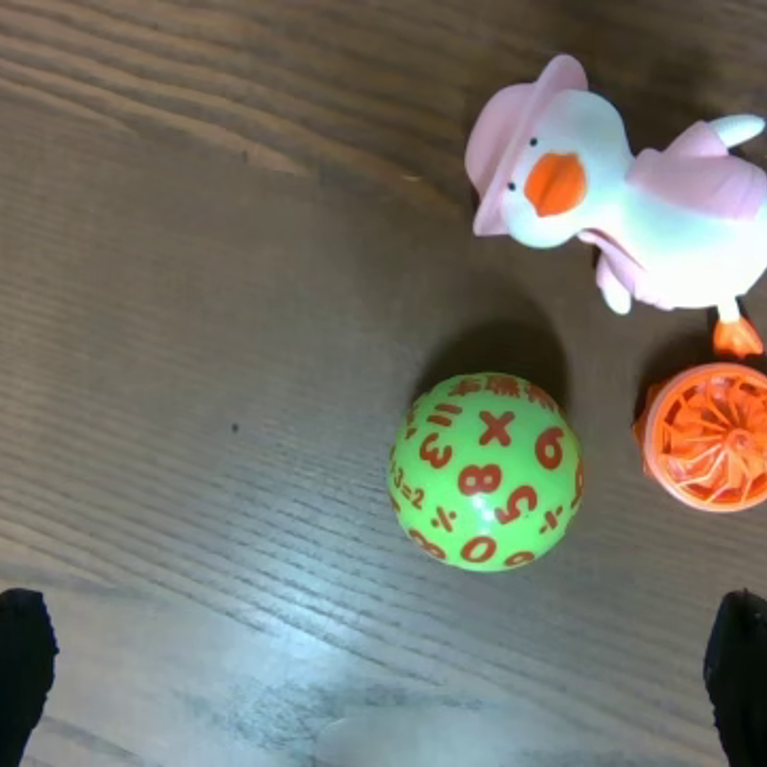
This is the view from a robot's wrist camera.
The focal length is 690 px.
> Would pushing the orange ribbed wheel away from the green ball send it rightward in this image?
yes
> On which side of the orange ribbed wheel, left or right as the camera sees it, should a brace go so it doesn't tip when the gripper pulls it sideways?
left
